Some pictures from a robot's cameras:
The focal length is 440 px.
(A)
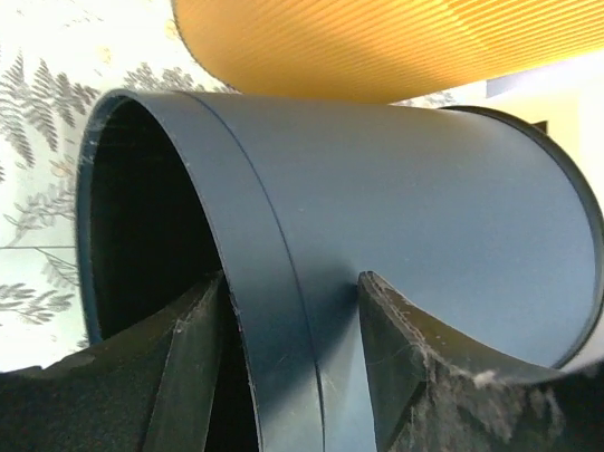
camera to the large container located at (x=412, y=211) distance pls About 0.162 m.
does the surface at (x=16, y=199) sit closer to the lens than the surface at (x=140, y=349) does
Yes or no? No.
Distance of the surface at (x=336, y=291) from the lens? About 0.136 m.
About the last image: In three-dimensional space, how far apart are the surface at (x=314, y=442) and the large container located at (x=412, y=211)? About 0.086 m.
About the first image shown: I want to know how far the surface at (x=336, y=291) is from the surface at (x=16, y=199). About 0.227 m.
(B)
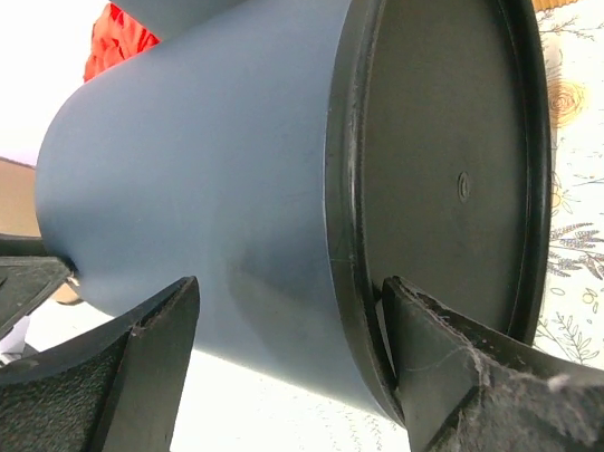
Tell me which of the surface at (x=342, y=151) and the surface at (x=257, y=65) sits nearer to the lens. The surface at (x=342, y=151).
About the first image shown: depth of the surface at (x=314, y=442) About 0.130 m.
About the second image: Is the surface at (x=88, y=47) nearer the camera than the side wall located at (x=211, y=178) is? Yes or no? No.
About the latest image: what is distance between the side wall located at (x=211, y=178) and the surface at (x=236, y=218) About 0.019 m.
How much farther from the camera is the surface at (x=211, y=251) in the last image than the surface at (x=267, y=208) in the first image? 0.026 m.
